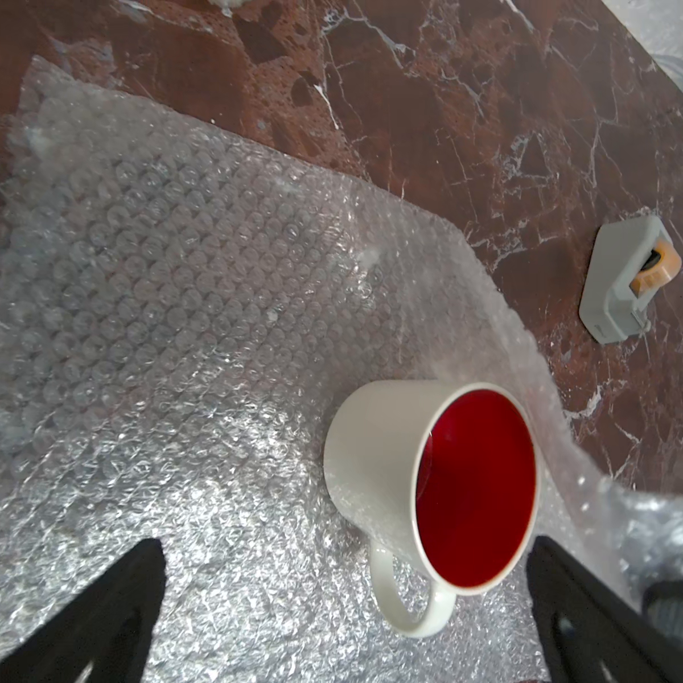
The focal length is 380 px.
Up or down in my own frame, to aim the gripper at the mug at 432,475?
Move down.
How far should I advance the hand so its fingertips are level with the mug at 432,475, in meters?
The mug at 432,475: 0.111 m.
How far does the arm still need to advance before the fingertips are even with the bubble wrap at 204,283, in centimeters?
Around 12.3 cm forward.
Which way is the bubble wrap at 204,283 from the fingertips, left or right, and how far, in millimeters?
I'd say 70 mm left.
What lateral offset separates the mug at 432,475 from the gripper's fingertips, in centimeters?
About 5.5 cm right, I think.
